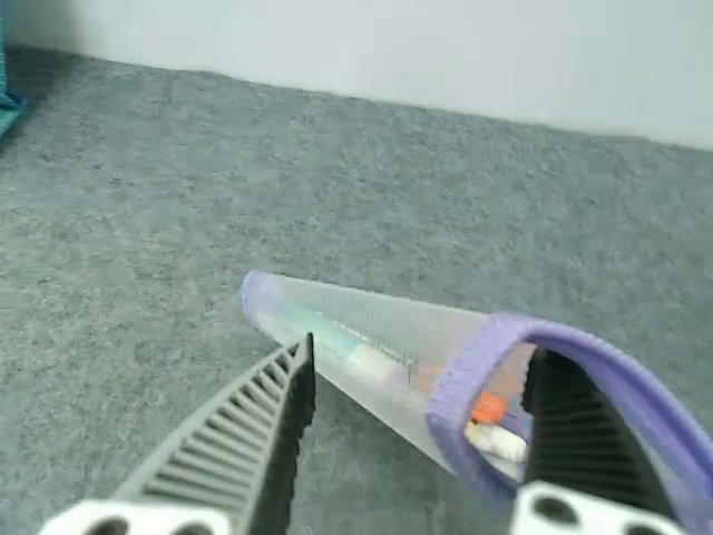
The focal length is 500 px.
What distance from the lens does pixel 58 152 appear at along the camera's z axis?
37.4cm

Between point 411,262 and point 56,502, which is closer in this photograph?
point 56,502

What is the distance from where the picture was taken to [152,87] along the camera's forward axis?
43.0 centimetres

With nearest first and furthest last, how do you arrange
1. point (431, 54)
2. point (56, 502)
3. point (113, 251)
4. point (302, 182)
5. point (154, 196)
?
point (56, 502) → point (113, 251) → point (154, 196) → point (302, 182) → point (431, 54)

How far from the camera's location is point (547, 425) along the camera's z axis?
0.099 meters

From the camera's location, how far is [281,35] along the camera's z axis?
0.425 m

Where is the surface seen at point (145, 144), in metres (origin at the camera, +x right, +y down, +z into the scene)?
(-0.163, -0.097, 0.394)

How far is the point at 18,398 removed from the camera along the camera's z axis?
0.277m

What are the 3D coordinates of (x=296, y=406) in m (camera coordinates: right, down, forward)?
(-0.013, 0.030, 0.110)

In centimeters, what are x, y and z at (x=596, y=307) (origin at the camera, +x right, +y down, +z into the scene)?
(18.2, 2.9, 37.9)

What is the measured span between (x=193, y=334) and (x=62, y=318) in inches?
3.04

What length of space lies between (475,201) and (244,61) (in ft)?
0.773

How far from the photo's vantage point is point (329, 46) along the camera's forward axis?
432 mm

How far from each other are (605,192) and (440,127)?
0.159 m

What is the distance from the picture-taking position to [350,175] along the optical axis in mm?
413

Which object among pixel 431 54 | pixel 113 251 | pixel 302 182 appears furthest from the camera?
pixel 431 54

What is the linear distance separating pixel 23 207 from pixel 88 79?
0.460ft

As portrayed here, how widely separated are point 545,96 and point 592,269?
17.4 centimetres

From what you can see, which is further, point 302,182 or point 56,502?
point 302,182

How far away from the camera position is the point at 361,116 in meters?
0.458

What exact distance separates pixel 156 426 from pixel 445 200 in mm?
271

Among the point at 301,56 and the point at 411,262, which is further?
the point at 301,56

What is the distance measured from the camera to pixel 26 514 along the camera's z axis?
24.8 centimetres
